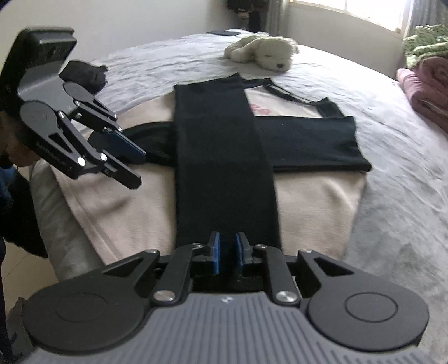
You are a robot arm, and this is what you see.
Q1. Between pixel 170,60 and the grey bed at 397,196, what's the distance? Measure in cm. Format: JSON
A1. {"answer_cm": 78.3}

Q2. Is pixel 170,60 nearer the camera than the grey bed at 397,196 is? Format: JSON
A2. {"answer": false}

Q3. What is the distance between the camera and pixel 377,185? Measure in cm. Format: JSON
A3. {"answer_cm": 23.1}

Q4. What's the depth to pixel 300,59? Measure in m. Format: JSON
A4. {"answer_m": 0.760}

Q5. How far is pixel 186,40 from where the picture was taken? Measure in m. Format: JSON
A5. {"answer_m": 1.086}

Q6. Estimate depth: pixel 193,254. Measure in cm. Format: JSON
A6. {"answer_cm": 9.6}

